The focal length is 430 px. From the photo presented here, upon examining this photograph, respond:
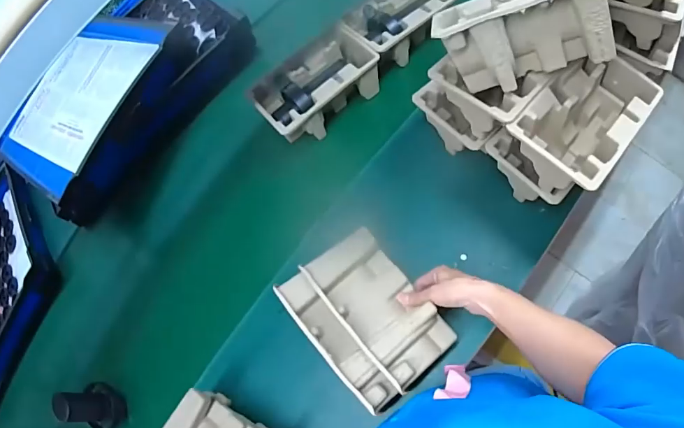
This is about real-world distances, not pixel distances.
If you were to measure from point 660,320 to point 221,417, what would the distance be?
0.823 m

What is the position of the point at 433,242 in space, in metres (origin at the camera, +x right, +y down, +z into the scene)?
(0.158, 0.049, 0.730)

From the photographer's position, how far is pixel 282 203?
84.9cm

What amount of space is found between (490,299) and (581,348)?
138 mm

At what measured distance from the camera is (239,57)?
93.2cm

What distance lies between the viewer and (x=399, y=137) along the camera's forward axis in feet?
2.611

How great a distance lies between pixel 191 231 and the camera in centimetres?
85.1

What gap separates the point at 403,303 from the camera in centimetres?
58.1

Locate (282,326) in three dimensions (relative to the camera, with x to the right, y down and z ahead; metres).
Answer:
(-0.110, 0.193, 0.731)

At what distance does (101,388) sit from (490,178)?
2.827ft

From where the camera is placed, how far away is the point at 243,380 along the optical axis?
0.692 m

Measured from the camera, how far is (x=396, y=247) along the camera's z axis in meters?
0.756

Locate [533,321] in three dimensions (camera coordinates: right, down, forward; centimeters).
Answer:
(20.7, 12.0, 42.8)

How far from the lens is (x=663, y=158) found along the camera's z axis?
134.9cm

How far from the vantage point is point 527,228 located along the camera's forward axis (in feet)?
2.179

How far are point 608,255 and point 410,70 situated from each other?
99.8 centimetres

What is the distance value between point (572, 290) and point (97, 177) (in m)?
1.391
